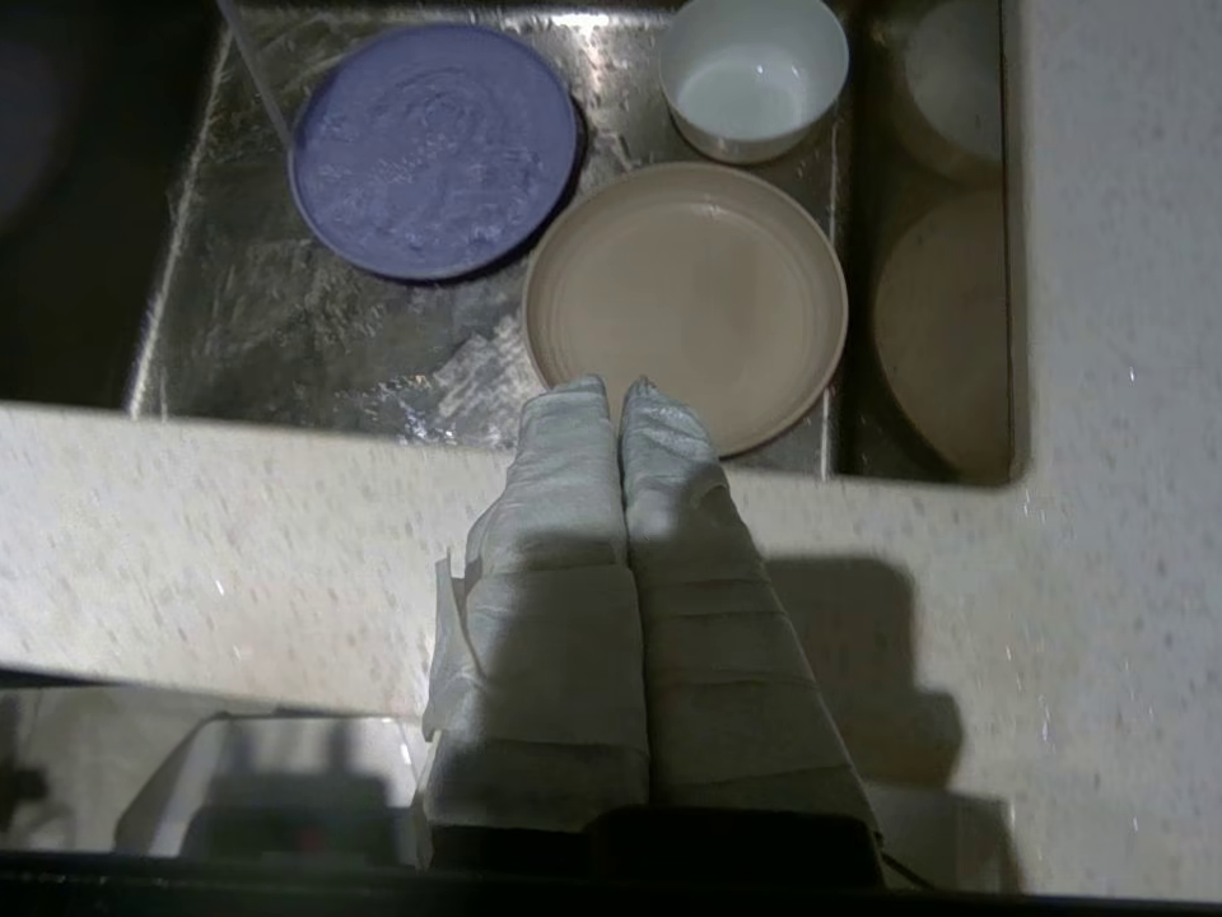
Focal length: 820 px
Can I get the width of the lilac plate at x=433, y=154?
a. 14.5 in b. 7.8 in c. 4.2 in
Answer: b.
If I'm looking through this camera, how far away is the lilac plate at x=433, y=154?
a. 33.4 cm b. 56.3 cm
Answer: b.
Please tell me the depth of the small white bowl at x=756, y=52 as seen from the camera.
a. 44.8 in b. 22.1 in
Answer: b.
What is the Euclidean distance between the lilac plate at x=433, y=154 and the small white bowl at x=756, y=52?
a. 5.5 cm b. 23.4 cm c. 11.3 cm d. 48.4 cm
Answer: b.
